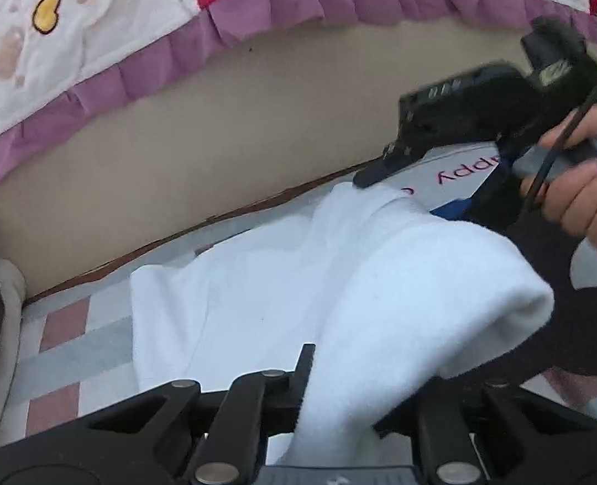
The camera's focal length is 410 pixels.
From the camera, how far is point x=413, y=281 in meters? 0.099
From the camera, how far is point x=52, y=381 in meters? 0.339
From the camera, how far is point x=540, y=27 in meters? 0.221
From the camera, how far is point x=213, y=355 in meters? 0.288
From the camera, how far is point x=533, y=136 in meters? 0.226
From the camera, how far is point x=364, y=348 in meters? 0.095
